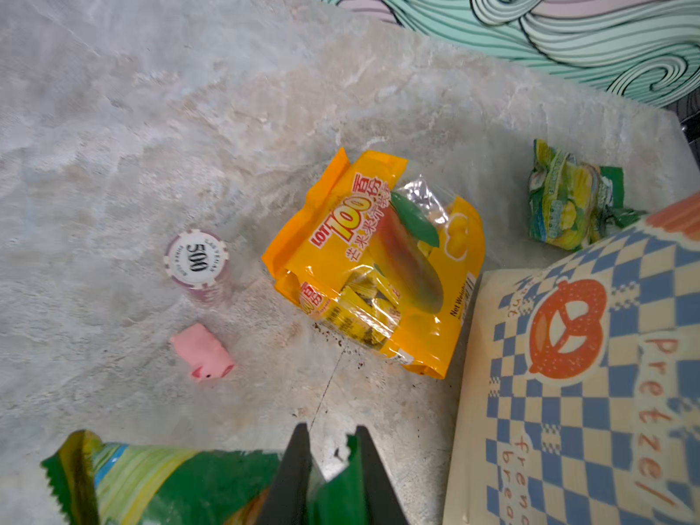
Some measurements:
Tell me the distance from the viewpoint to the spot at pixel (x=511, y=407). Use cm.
It's about 17.7 cm away.
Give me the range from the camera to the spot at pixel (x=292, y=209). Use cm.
Looks like 29.7 cm.
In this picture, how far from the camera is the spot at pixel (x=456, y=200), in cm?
Approximately 24.7 cm.
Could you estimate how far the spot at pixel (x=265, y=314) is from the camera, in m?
The spot at pixel (x=265, y=314) sits about 0.255 m away.
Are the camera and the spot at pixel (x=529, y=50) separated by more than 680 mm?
no
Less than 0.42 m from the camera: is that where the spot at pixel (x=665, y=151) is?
no
